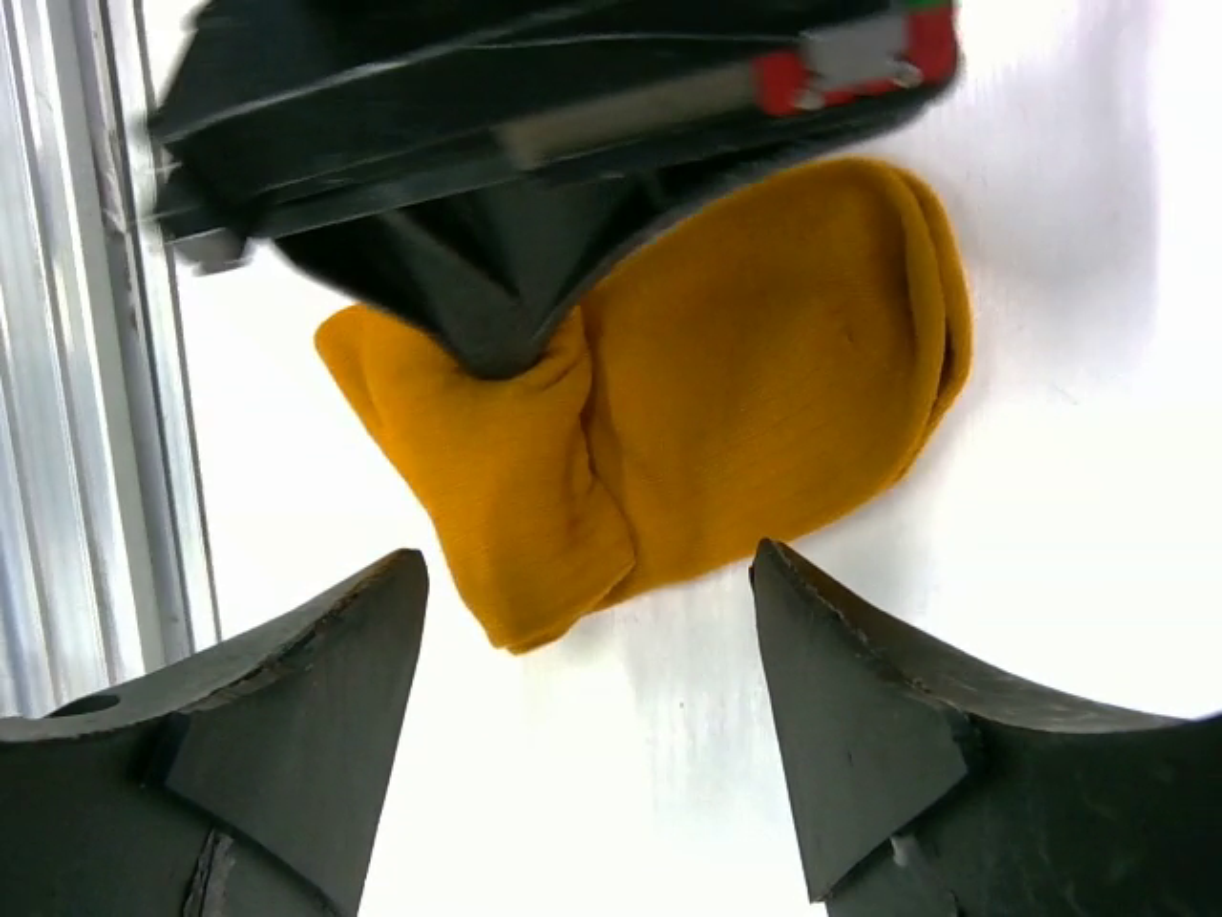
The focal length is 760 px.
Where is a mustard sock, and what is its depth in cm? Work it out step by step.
Location: (760, 367)
Endpoints: (413, 490), (959, 261)
Size in the image = √((959 - 413)² + (490 - 261)²) = 592 px
True size ≈ 13.7 cm
Distance = focal length · true size / size in the image = 760 · 13.7 / 592 = 17.6 cm
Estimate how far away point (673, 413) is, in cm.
18.8
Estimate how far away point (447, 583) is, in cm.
22.1
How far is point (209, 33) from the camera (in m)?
0.090
